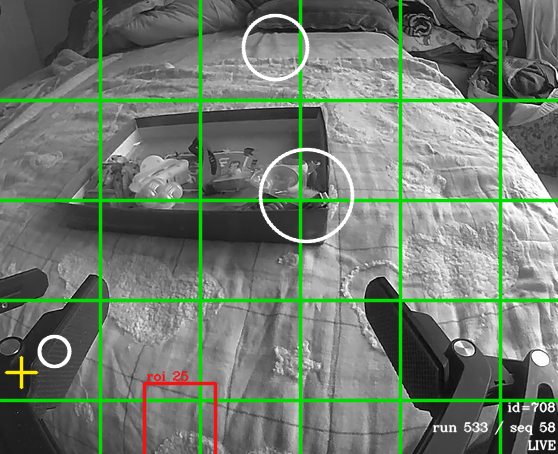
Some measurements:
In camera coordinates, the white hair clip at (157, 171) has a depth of 14 inches.
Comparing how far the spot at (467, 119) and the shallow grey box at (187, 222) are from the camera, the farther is the spot at (467, 119).
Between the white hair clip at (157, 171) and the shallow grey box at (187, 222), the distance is 4 inches.
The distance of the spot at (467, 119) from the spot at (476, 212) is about 10 inches.
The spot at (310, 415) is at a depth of 8 inches.
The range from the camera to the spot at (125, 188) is 13 inches.
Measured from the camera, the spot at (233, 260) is 11 inches away.
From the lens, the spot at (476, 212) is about 12 inches away.
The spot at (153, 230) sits 12 inches from the camera.
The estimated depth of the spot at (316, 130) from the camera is 17 inches.
